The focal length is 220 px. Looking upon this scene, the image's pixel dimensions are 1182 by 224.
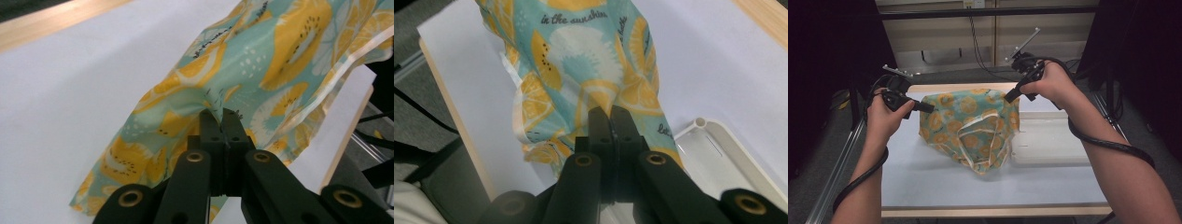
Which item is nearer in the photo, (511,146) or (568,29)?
(568,29)

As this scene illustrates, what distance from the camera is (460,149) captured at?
522mm

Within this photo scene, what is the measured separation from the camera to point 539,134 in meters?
0.140

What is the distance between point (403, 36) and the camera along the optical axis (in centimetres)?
130.8

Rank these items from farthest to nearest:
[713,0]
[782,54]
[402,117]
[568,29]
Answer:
[402,117] > [713,0] > [782,54] > [568,29]

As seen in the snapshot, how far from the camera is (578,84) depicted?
106mm

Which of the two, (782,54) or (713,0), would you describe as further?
(713,0)

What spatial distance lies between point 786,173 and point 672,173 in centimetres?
35.5

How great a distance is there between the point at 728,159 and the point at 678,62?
0.165 m

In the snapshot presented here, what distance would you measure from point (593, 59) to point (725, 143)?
293mm

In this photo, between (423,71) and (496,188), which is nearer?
(496,188)

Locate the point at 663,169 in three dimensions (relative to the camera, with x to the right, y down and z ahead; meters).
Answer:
(0.022, 0.017, 0.067)

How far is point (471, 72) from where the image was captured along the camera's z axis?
412 mm

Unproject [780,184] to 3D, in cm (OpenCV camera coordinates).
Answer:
(26.0, 9.9, 30.9)

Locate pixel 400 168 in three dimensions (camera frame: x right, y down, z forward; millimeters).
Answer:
(-984, 289, 1130)

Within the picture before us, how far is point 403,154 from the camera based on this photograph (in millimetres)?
556

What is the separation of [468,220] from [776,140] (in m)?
0.578

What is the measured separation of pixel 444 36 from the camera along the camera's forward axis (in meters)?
0.437

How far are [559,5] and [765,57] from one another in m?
0.381

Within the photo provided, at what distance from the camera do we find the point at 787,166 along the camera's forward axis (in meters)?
0.313

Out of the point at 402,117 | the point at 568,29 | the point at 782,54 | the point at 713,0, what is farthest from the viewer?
the point at 402,117

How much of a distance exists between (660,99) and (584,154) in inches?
12.04

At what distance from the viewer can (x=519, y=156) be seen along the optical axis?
36.3 centimetres
